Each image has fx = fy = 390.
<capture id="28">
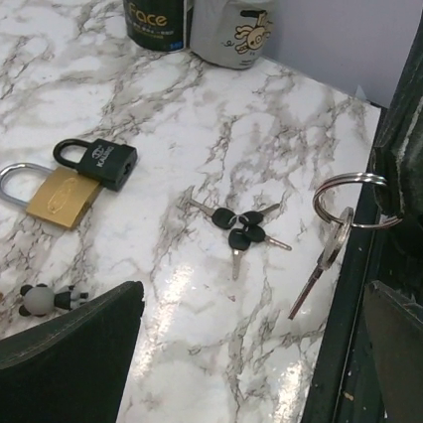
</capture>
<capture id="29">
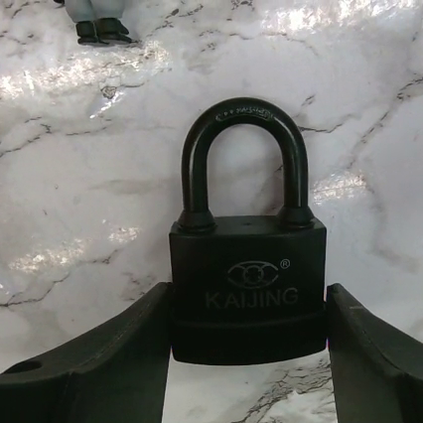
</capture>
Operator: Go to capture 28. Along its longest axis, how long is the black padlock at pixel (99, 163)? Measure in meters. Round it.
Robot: I'd say 0.09 metres.
